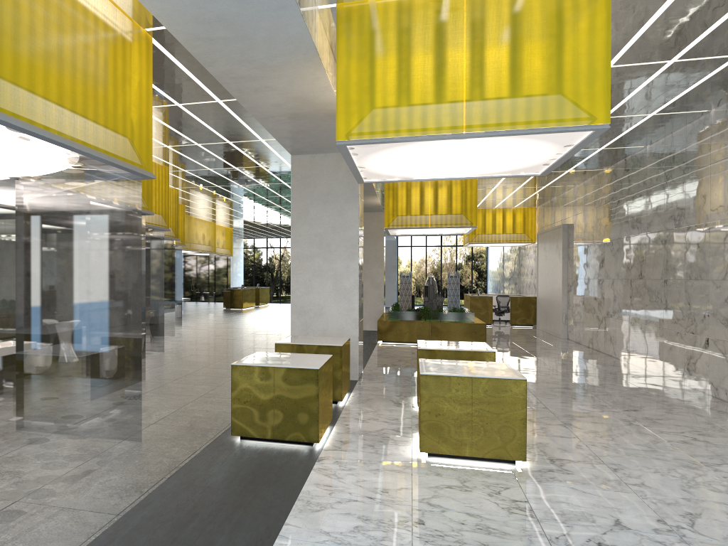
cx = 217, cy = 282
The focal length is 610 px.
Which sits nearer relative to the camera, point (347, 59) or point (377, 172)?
point (347, 59)

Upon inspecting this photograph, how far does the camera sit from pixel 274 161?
1821 centimetres

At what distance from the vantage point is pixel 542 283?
2791 centimetres

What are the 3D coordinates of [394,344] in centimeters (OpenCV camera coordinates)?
(639, 224, 2185)

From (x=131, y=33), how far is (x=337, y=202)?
7486 mm

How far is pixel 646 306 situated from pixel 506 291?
2470cm

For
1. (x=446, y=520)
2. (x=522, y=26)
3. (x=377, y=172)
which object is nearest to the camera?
(x=446, y=520)

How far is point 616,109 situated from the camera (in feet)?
40.9

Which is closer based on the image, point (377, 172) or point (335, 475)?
point (335, 475)

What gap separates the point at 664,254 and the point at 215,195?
52.7 ft

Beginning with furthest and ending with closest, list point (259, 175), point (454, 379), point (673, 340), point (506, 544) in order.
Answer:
point (259, 175) → point (673, 340) → point (454, 379) → point (506, 544)

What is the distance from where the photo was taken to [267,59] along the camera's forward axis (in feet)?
26.9

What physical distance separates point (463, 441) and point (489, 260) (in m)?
44.5

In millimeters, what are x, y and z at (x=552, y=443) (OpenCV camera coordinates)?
(4905, 2364, 8868)

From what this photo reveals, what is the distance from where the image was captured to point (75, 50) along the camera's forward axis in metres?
6.85

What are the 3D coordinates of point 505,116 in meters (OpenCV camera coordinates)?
(3.43, -1.96, 7.18)

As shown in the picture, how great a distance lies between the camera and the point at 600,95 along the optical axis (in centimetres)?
688

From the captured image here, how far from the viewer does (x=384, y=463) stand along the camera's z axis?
7917 mm

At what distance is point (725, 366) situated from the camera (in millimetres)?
11973

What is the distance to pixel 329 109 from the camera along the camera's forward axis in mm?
10610

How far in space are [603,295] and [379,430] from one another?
14.2 m

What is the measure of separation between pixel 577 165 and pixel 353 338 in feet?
34.1

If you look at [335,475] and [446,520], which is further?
[335,475]
